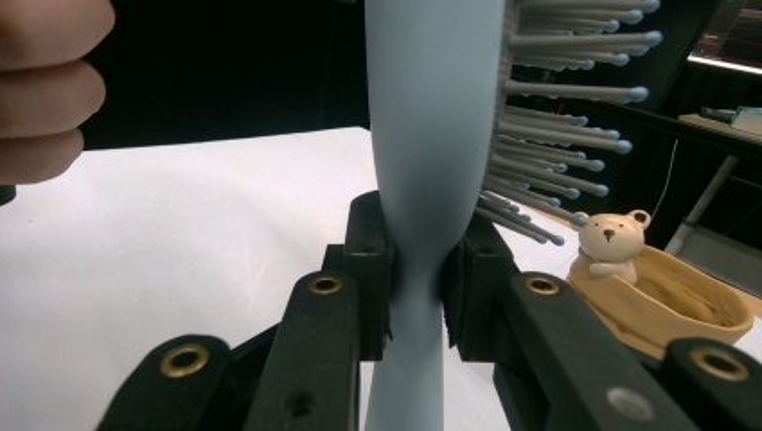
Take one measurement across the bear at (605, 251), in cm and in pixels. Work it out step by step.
Real span ≈ 3.1 cm
Endpoints: (600, 276), (614, 214)
Span in the image = sqrt((614 - 600)^2 + (276 - 214)^2) = 64 px
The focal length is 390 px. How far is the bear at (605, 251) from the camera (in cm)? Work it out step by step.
Distance from the camera = focal length * real span / span in the image = 390 * 3.1 / 64 = 18.9 cm
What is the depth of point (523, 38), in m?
0.083
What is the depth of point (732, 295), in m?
0.195
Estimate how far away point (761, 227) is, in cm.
126.5
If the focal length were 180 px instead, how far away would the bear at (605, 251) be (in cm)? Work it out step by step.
Distance from the camera = focal length * real span / span in the image = 180 * 3.1 / 64 = 8.7 cm
